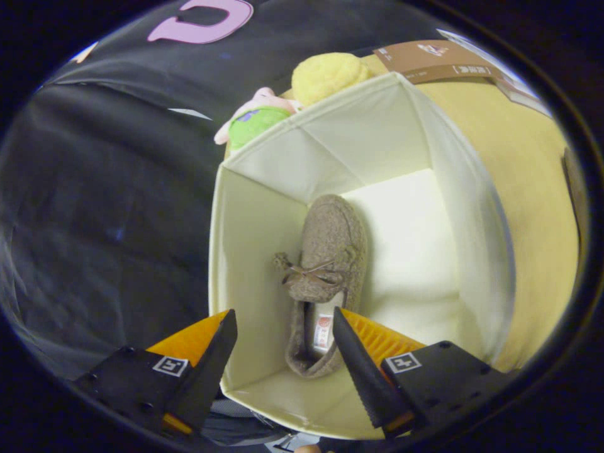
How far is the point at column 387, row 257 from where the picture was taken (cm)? ~21.2 centimeters
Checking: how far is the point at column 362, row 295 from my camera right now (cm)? ~21.6 centimeters
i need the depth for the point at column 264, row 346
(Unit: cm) ~17.9 centimeters
